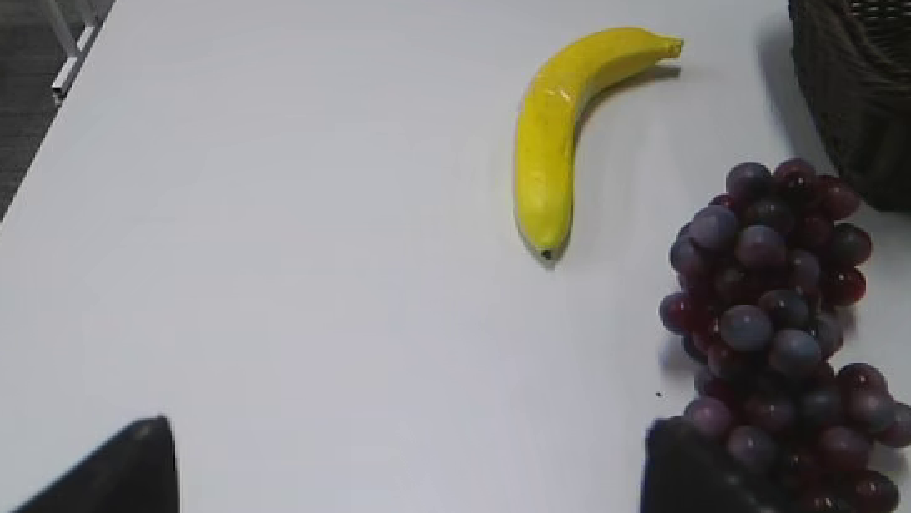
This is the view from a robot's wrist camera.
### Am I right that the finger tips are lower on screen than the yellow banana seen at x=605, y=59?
yes

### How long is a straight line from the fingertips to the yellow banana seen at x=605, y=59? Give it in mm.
roughly 401 millimetres

